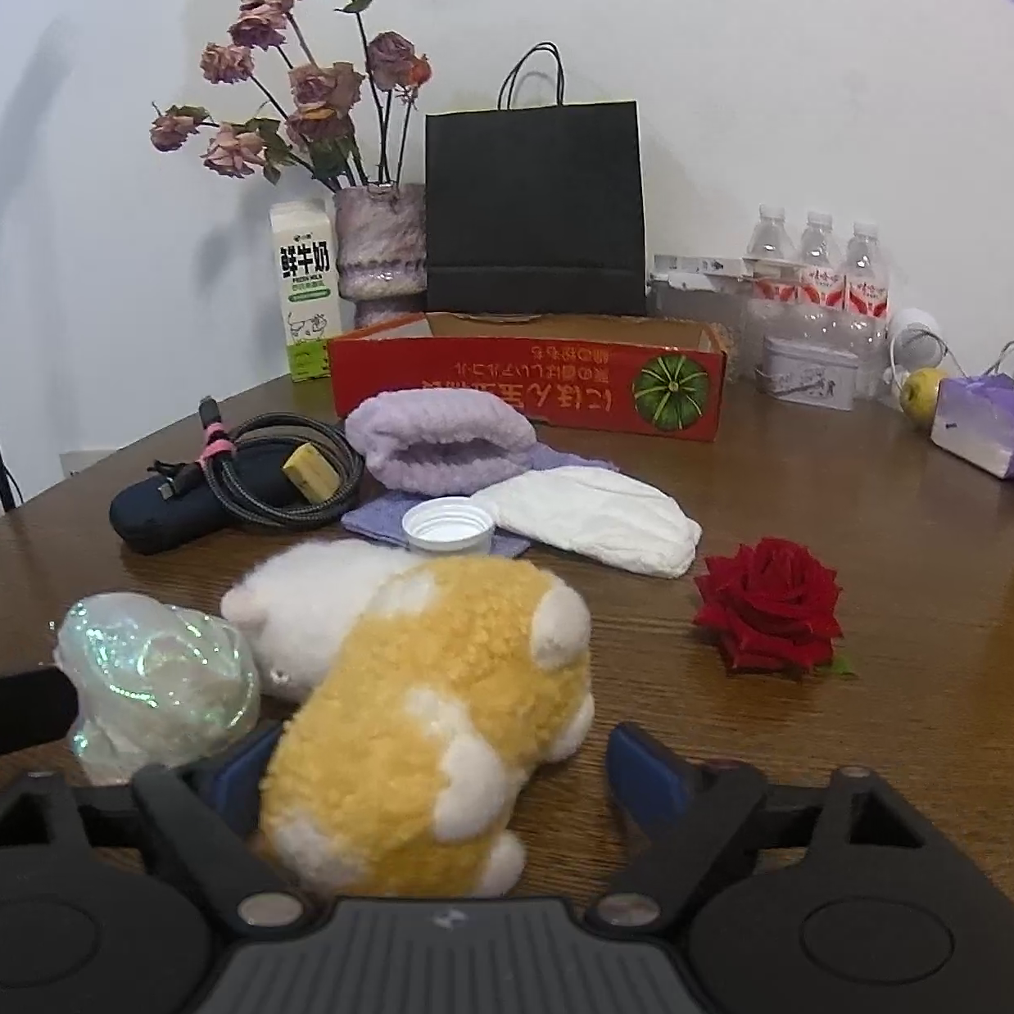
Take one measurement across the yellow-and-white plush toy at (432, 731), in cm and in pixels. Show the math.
Real size ≈ 5.0 cm
Opposite edges: (324, 680), (528, 776)
Apparent size = √((528 − 324)² + (776 − 680)²) = 225 px
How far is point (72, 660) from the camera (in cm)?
14.1
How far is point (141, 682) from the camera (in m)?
0.141
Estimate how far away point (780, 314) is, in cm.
58.5
